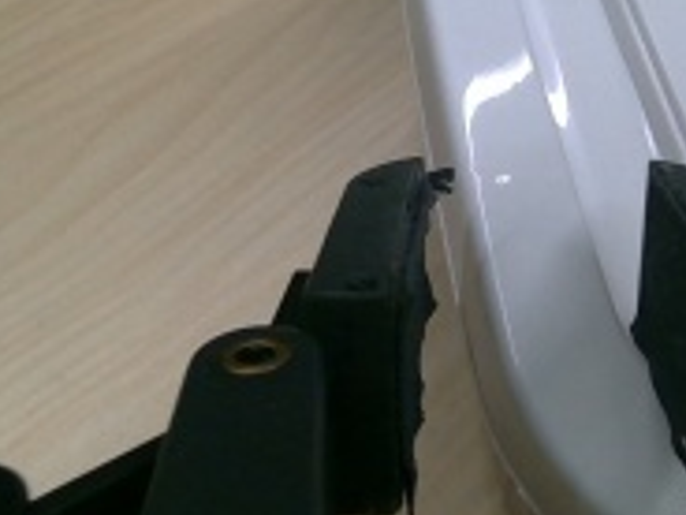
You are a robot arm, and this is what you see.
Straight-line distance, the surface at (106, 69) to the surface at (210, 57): 4 centimetres.
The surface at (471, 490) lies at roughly 22 centimetres from the camera.
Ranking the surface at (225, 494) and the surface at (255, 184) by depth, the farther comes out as the surface at (255, 184).
